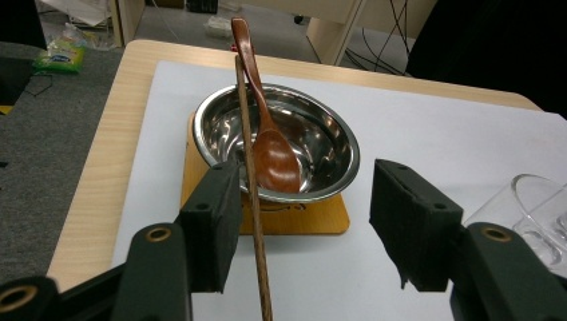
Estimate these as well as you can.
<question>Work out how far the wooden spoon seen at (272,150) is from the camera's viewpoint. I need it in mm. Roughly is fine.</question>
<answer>250mm</answer>
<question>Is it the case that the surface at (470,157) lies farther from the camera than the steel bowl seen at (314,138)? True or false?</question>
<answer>true</answer>
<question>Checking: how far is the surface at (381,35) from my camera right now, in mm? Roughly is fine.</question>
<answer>2486mm</answer>
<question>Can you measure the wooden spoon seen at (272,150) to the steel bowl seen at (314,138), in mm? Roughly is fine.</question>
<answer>50mm</answer>
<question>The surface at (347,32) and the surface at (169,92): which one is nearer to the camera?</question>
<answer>the surface at (169,92)</answer>
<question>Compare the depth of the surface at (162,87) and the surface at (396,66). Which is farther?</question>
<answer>the surface at (396,66)</answer>
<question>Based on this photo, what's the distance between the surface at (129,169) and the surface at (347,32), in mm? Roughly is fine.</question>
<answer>1703mm</answer>
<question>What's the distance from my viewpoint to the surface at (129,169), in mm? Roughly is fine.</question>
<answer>260mm</answer>
